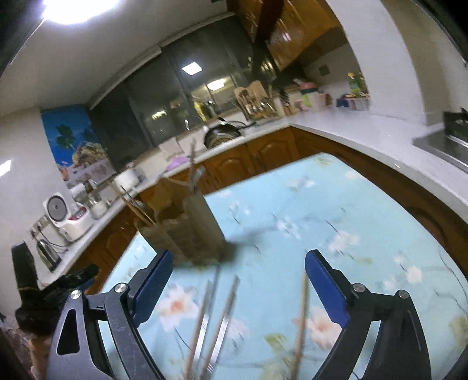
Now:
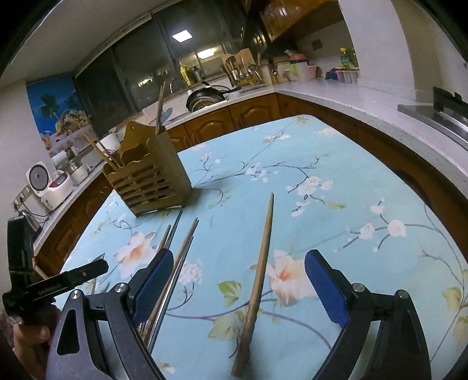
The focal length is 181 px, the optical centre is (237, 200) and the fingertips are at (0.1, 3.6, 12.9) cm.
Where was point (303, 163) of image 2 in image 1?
[330, 216]
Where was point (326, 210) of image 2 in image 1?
[355, 266]
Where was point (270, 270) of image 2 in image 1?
[310, 323]
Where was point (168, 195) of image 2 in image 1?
[204, 251]
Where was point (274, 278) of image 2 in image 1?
[313, 329]
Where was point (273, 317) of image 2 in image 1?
[315, 361]
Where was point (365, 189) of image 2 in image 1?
[388, 240]
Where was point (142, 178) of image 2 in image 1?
[178, 236]
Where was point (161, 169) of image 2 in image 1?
[197, 228]
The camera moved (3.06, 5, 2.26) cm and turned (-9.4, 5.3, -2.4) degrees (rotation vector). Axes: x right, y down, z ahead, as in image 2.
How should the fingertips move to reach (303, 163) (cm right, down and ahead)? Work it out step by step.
Match in image 1: (330, 216)
Lens distortion: too large to triangulate
Depth by eye ≈ 29.9 cm
Right of the camera ≈ 11.5 cm
Down from the camera ≈ -6.5 cm
From the fingertips = (right, down, depth) − fingertips = (11.5, -6.5, 29.9) − (0.1, 3.6, 12.9) = (11.4, -10.1, 17.0) cm
Would closing now pinch that exact spot? no
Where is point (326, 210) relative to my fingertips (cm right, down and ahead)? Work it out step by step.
Match in image 1: (355, 266)
Lens distortion: too large to triangulate
Depth by eye ≈ 20.3 cm
Right of the camera ≈ 11.0 cm
Down from the camera ≈ 1.3 cm
From the fingertips = (right, down, depth) − fingertips = (11.0, 1.3, 20.3) − (0.1, 3.6, 12.9) = (10.9, -2.3, 7.4) cm
Would closing now pinch that exact spot? no
